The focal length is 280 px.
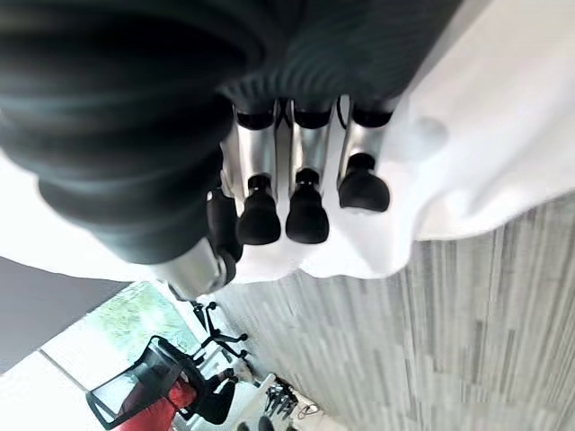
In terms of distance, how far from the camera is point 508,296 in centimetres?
72.3

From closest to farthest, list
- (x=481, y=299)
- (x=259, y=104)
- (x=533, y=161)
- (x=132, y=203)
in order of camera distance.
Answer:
(x=132, y=203) < (x=259, y=104) < (x=533, y=161) < (x=481, y=299)

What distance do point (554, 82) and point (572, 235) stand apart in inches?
25.34

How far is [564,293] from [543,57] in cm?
76.7

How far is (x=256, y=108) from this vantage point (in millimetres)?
109

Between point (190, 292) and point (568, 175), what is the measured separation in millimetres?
203

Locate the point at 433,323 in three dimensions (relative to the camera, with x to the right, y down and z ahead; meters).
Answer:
(0.525, 0.311, 0.938)

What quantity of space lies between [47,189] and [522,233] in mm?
808

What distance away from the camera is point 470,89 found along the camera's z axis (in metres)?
0.145

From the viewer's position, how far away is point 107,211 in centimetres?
6.6

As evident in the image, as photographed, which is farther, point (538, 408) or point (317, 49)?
point (538, 408)

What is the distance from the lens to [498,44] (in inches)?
5.07

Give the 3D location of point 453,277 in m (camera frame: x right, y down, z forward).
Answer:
(0.497, 0.133, 0.789)

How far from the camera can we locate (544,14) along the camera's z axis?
116 mm

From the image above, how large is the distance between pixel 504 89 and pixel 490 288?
0.783 m

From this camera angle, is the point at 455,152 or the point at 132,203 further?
the point at 455,152

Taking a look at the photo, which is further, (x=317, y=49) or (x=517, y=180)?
(x=517, y=180)

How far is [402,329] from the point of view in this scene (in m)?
1.054

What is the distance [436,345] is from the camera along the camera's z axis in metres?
0.989

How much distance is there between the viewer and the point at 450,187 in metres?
0.180

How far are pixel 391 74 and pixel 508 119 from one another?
0.103m

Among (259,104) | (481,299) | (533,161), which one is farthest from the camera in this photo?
(481,299)

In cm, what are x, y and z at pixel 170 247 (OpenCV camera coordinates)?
(-3.0, 0.5, 8.2)
